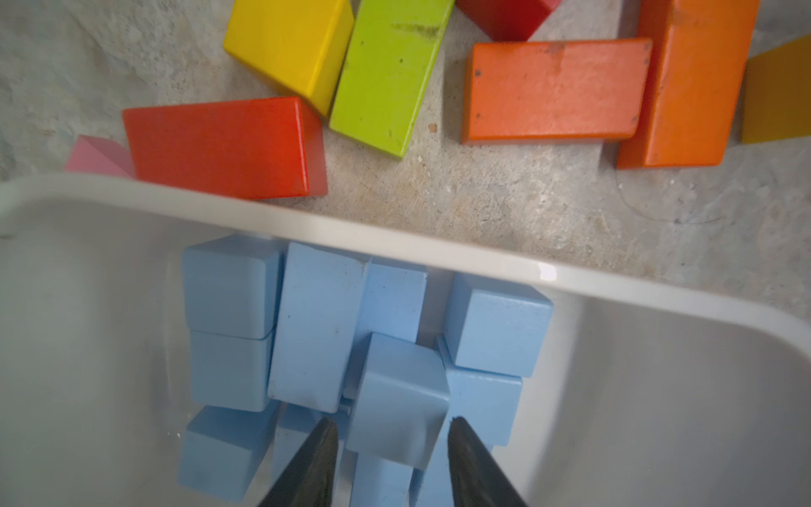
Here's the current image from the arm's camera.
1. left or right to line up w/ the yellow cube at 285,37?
Left
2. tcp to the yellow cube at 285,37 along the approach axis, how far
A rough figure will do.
5 centimeters
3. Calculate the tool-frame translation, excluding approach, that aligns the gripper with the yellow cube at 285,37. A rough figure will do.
Left 4 centimeters, then up 11 centimeters
